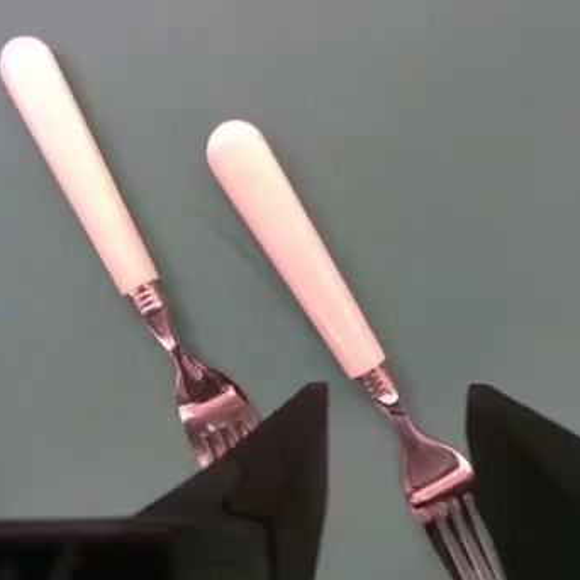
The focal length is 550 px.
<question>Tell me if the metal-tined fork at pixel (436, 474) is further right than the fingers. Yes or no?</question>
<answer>yes</answer>
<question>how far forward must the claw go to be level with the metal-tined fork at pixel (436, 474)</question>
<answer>4.1 centimetres</answer>
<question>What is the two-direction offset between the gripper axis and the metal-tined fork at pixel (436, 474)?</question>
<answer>right by 1.6 centimetres; down by 4.7 centimetres</answer>
